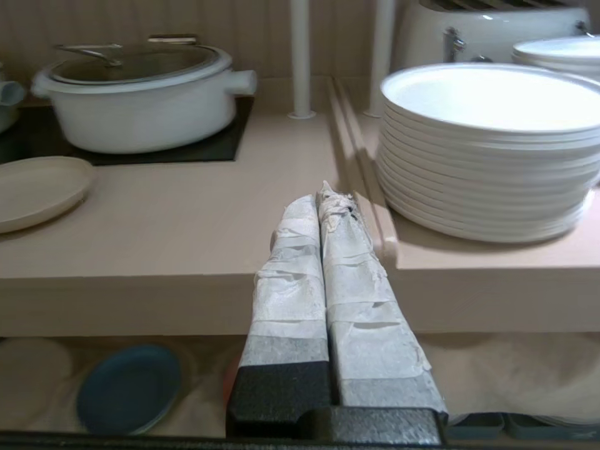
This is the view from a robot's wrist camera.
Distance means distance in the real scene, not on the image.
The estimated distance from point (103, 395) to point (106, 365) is 5.9 cm.
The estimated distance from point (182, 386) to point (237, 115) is 51.5 cm.
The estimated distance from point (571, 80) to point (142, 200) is 51.7 cm.
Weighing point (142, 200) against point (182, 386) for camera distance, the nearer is point (142, 200).
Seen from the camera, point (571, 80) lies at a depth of 44.8 cm.
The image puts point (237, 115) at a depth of 74.0 cm.
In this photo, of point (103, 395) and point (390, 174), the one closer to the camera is point (390, 174).
